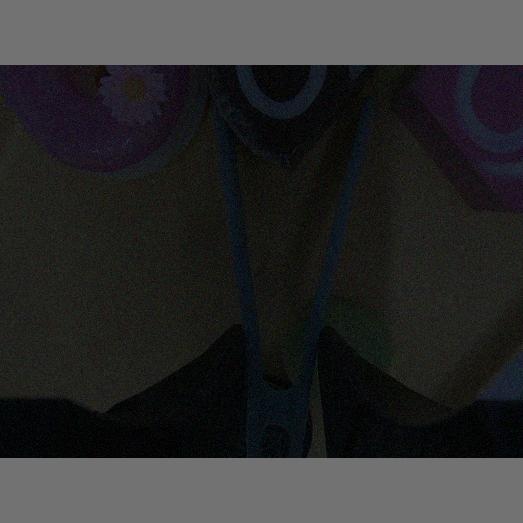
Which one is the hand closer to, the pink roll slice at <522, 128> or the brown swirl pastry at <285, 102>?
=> brown swirl pastry
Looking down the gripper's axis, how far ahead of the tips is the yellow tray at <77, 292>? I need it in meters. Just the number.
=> 0.027
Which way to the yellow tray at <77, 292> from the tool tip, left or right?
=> left
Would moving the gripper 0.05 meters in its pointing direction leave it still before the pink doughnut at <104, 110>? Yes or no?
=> No.
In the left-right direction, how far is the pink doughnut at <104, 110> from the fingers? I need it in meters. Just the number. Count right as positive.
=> -0.056
